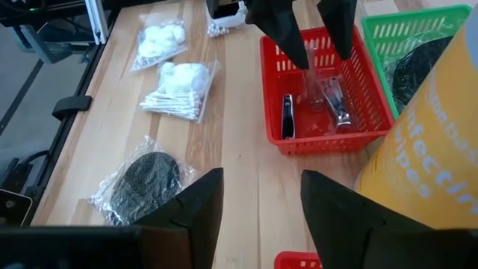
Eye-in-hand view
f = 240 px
Forward distance along the gripper's pointing direction, fingertips to the green tray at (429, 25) in cm? Answer in a sentence.
Answer: The green tray is 21.6 centimetres ahead.
How far off is the white packet at (161, 38) from the hand's fingertips in cm? Tell me briefly.
Answer: Something like 36.2 centimetres.
In the wrist cam view, is the green tray up or down from where the gripper points, and by how much in cm? Tell me briefly.
Answer: Estimate: 7.9 centimetres up.
In image terms, is the green tray left of the end effector?
Answer: No
